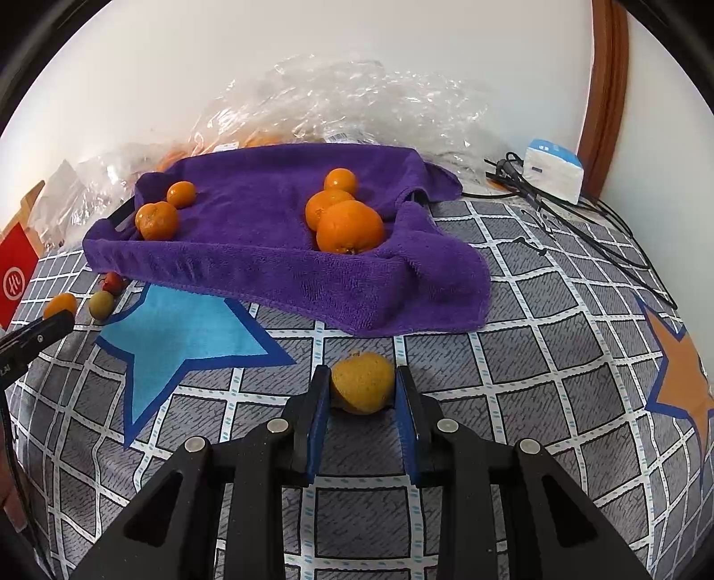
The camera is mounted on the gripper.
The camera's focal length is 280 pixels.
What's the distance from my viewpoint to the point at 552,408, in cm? About 10.8cm.
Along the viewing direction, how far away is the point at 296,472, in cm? About 6.1cm.
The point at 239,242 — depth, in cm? About 19.9cm.
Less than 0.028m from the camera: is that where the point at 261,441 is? No.
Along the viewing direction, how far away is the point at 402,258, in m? About 0.132m.
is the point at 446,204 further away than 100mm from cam Yes.
